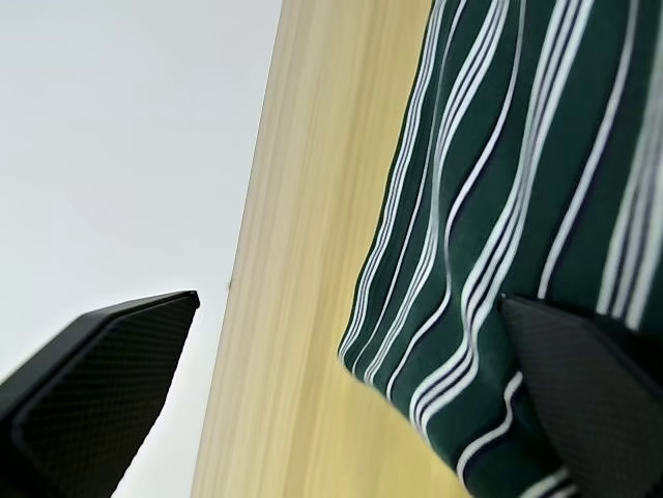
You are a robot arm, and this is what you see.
far object the striped cloth seen at (518, 155) vs the spot at (630, 90) = The striped cloth seen at (518, 155)
distance to the spot at (107, 143) minus distance to the spot at (550, 377) = 424 millimetres
the spot at (540, 482) distance from lens = 83 millimetres
distance camera to the spot at (600, 134) = 73 millimetres
distance from camera to the spot at (131, 423) = 64 millimetres
the spot at (107, 143) to the striped cloth seen at (518, 155) dist = 599 millimetres
